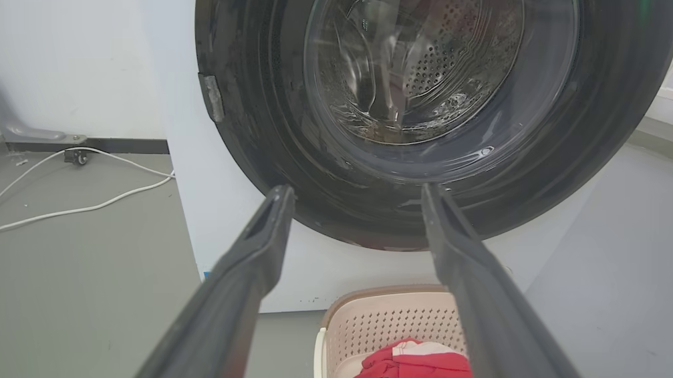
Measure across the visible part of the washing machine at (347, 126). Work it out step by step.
Actual size ≈ 56.0 cm
Edges: (168, 126), (634, 126)
Size in the image = 634 - 168 = 466 px
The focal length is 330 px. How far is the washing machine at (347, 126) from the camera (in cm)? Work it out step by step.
Distance = focal length × actual size / size in the image = 330 × 56.0 / 466 = 39.7 cm
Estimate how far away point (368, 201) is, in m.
0.449
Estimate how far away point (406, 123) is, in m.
0.461
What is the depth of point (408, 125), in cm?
46.2
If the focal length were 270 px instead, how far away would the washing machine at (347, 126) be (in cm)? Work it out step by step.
Distance = focal length × actual size / size in the image = 270 × 56.0 / 466 = 32.4 cm
